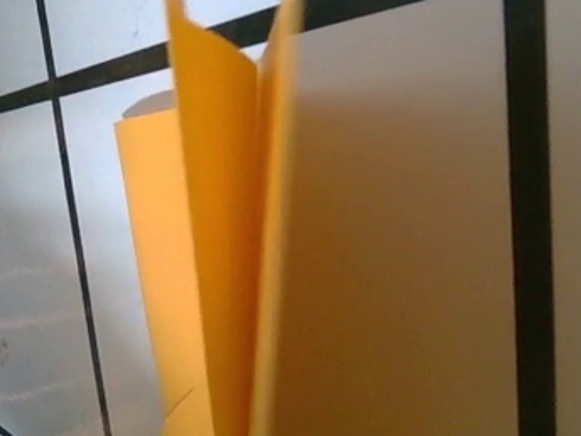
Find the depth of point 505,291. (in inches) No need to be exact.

Somewhere near 3 inches.

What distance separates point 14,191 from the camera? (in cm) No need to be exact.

16 centimeters.

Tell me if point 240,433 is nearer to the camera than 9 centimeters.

Yes

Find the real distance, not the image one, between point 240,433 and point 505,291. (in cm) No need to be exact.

approx 3 centimeters

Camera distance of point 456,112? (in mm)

Point 456,112 sits about 69 millimeters away.

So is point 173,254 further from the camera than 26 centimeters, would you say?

No

